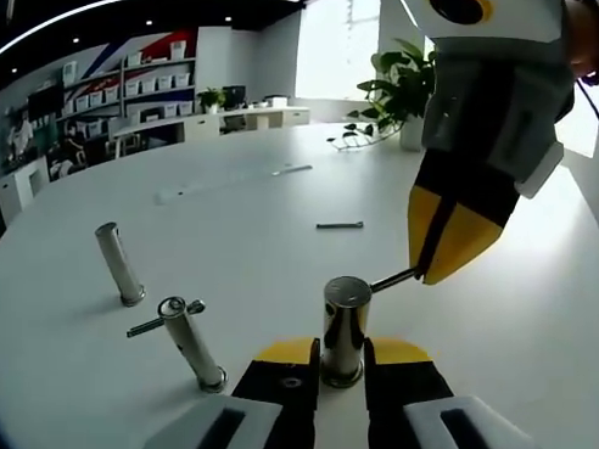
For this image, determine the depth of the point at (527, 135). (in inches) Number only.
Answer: 2.9
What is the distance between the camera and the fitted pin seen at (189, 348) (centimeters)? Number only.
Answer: 9.8
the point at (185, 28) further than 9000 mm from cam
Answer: no
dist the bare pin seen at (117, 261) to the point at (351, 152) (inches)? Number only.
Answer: 22.9
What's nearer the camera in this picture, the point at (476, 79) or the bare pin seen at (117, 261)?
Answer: point at (476, 79)
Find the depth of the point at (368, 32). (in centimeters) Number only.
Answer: 246.7
